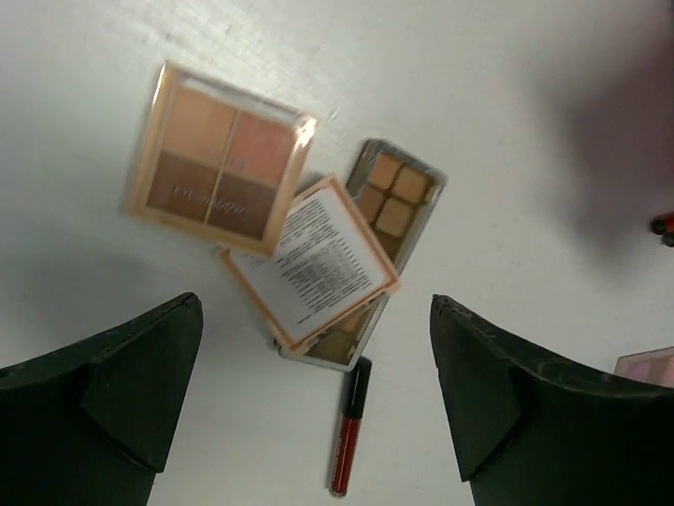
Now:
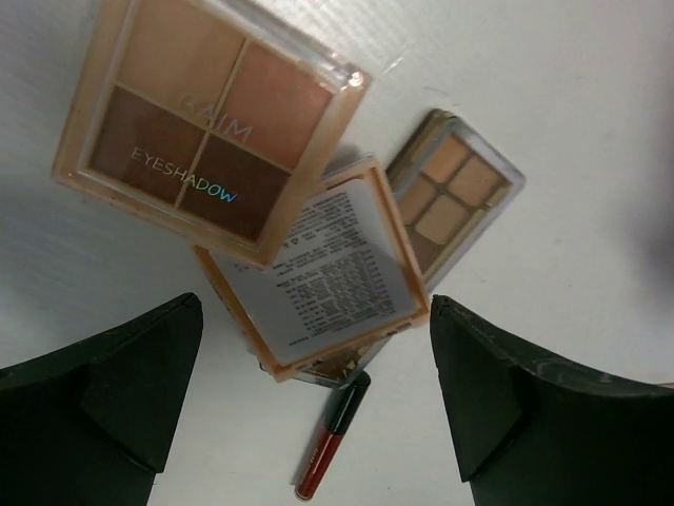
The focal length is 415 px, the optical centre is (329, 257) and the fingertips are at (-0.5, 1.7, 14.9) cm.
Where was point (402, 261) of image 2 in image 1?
[368, 244]
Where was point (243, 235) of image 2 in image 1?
[252, 237]
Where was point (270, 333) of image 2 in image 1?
[281, 315]
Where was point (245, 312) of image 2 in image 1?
[261, 300]
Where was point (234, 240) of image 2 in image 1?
[246, 242]
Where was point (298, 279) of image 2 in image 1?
[296, 268]
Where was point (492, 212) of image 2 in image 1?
[429, 206]
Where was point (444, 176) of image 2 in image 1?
[387, 184]
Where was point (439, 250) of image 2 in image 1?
[399, 241]
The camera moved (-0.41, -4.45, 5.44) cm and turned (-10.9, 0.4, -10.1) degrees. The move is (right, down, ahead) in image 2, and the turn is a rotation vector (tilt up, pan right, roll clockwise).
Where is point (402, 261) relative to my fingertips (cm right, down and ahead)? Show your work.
Match in image 1: (368, 244)
Lens distortion: small
With the camera's turn undone = (368, 244) rotated by (10.9, -0.4, 10.1) degrees = (375, 171)
Disparity in y = 171 - 261 = -90 px
Pixels from centre = 171 - 257 = -86 px
Depth = (focal length * move down - pixels from centre * move ahead) / disparity = (415 * (-4.45) - (-86) * 5.44) / (-90) = (-1846.75 - (-467.84)) / (-90) = -1378.91 / (-90) = 15.3 cm
Right of the camera = (x - centre x) * depth / focal length = (402 - 329) * 15.3 / 415 = 2.7 cm
Down from the camera = (y - centre y) * depth / focal length = (261 - 257) * 15.3 / 415 = 0.1 cm
From the fingertips = (right, down, depth) - fingertips = (2.7, 0.1, 15.3) - (-0.5, 1.7, 14.9) = (3.2, -1.6, 0.4) cm
Is that point where the fingertips would close? maybe
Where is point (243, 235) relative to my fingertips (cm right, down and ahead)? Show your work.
Match in image 1: (252, 237)
Lens distortion: small
With the camera's turn undone = (252, 237) rotated by (10.9, -0.4, 10.1) degrees = (259, 142)
Disparity in y = 142 - 235 = -93 px
Pixels from centre = 142 - 257 = -115 px
Depth = (focal length * move down - pixels from centre * move ahead) / disparity = (415 * (-4.45) - (-115) * 5.44) / (-93) = (-1846.75 - (-625.6)) / (-93) = -1221.15 / (-93) = 13.1 cm
Right of the camera = (x - centre x) * depth / focal length = (243 - 329) * 13.1 / 415 = -2.7 cm
Down from the camera = (y - centre y) * depth / focal length = (235 - 257) * 13.1 / 415 = -0.7 cm
From the fingertips = (right, down, depth) - fingertips = (-2.7, -0.7, 13.1) - (-0.5, 1.7, 14.9) = (-2.2, -2.4, -1.8) cm
Is that point where the fingertips would close? no
